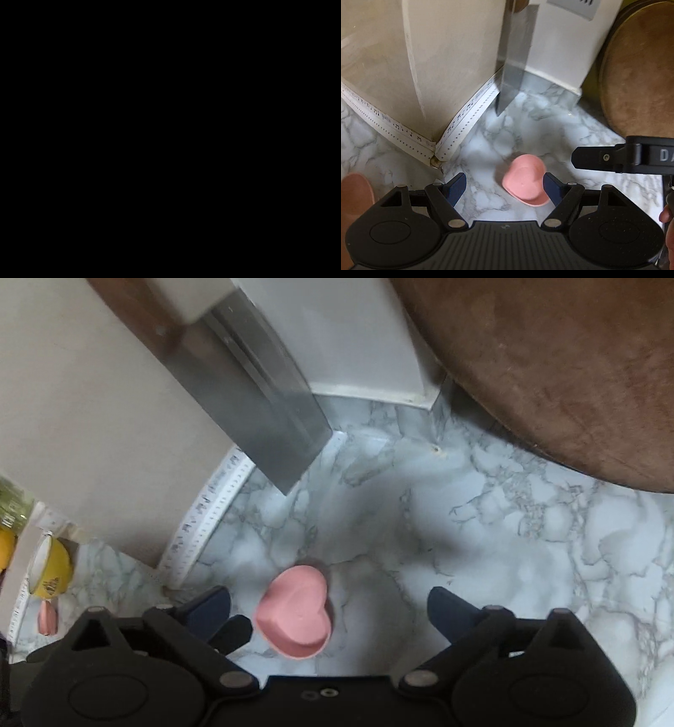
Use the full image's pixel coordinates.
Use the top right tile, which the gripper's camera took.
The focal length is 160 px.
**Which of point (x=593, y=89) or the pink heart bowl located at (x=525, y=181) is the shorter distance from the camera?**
The pink heart bowl located at (x=525, y=181)

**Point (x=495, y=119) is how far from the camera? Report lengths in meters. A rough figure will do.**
0.30m

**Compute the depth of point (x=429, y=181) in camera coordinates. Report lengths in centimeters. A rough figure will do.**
21cm

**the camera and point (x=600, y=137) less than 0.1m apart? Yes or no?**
No

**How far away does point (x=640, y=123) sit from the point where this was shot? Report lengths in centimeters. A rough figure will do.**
29cm

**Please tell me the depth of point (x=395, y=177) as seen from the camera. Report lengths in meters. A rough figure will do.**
0.20m

